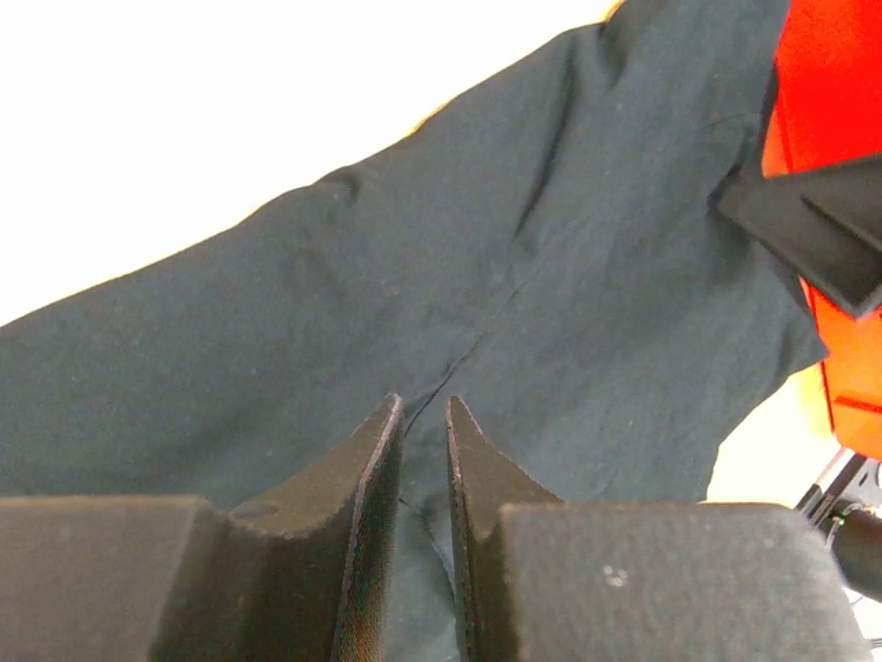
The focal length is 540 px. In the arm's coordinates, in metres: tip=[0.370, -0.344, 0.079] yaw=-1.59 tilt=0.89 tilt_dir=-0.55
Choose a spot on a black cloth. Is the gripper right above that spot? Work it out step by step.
Black cloth: pixel (531, 261)
Spot straight below the gripper: (351, 373)
Gap right in the picture ≈ 0.076 m
Gap up in the picture ≈ 0.039 m
Picture right, in the arm's axes = (cos(yaw), sin(yaw)) = (cos(-1.59), sin(-1.59)) = (-0.019, -1.000)
Picture up, in the arm's axes = (-sin(yaw), cos(yaw)) = (1.000, -0.019)
Move = gap right × picture right + gap up × picture up = 0.076 × (-0.019, -1.000) + 0.039 × (1.000, -0.019) = (0.038, -0.077) m
Goal = tip + move = (0.370, -0.344) + (0.038, -0.077) = (0.408, -0.421) m
Distance to move = √(0.038² + (-0.077)²) = 0.086 m
Lined up (within 0.02 m)? 0.086 ≥ 0.02, so no
